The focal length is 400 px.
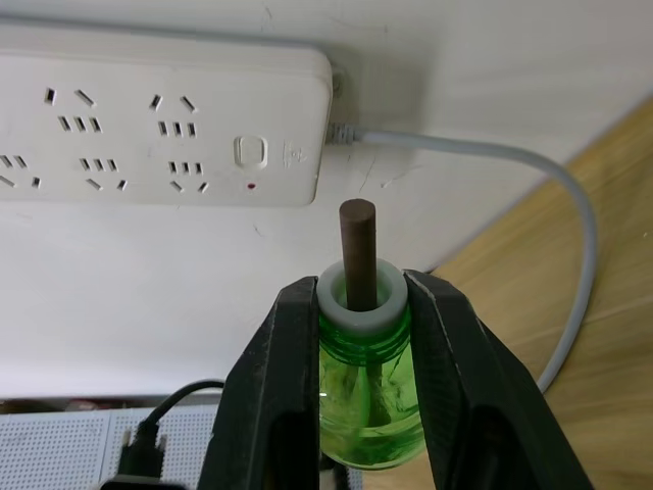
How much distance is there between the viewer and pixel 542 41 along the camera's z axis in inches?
6.98

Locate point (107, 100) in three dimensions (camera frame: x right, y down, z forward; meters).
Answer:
(-0.091, -0.061, 0.163)

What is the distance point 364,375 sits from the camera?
0.093m

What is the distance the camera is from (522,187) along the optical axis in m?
0.291

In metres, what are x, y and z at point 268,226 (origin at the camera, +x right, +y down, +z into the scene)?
(-0.047, -0.017, 0.326)

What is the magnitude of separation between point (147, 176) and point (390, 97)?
131 mm

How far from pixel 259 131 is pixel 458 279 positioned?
275 mm

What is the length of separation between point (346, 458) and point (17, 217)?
314mm

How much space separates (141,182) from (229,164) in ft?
0.160

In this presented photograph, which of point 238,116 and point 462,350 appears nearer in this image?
point 462,350

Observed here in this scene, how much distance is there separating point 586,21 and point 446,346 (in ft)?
0.590

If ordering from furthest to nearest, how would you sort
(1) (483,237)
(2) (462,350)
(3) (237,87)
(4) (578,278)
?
(1) (483,237) > (4) (578,278) > (3) (237,87) > (2) (462,350)

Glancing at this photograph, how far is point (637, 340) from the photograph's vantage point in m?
0.213

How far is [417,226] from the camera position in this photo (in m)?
0.343

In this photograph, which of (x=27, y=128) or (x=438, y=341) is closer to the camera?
(x=438, y=341)

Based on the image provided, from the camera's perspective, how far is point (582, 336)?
0.245 m

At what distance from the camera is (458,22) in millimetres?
167

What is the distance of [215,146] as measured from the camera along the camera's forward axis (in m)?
0.188

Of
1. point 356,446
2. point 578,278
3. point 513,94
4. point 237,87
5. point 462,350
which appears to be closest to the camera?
point 462,350

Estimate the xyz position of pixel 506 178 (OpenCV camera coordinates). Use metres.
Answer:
(0.127, -0.048, 0.278)

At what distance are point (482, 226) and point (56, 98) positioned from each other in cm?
31.4

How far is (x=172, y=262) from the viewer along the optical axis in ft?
1.253

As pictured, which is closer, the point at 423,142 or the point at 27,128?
the point at 27,128
